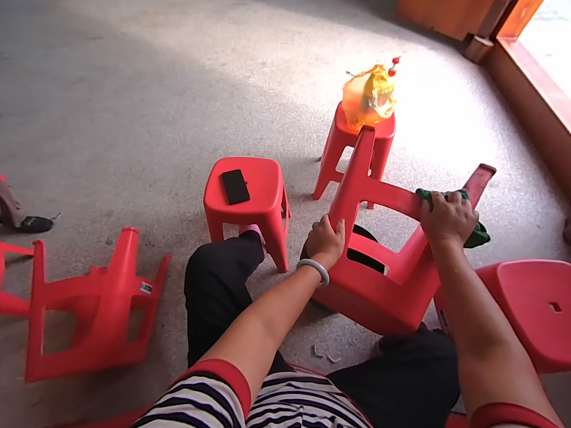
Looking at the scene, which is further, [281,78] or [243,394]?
[281,78]

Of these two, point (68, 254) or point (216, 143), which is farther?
point (216, 143)

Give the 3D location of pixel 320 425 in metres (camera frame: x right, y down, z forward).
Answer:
(0.040, 0.246, 0.279)

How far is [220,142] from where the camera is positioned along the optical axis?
1.700 meters

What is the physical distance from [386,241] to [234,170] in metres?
0.877

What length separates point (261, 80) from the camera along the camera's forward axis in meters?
2.144

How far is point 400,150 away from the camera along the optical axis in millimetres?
1686

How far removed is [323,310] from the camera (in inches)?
43.59

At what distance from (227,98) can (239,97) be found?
0.308 feet

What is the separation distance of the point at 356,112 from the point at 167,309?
125.0cm

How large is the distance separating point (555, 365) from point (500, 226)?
36.80 inches

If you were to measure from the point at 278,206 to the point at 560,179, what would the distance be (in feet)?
5.749

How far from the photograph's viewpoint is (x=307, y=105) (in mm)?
1942

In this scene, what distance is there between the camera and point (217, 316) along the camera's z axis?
527mm

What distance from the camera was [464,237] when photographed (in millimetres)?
511

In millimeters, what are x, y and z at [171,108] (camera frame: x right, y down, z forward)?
(-897, -830, 1889)

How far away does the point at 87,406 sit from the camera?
0.945 metres

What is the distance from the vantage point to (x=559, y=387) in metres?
0.934

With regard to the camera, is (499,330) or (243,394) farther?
(499,330)

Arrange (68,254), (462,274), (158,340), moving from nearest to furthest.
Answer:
(462,274) → (158,340) → (68,254)

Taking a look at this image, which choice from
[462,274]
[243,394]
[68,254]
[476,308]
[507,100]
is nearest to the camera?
[243,394]

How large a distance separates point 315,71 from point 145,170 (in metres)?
1.729

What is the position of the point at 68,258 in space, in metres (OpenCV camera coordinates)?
(-1.139, 0.235, 1.259)
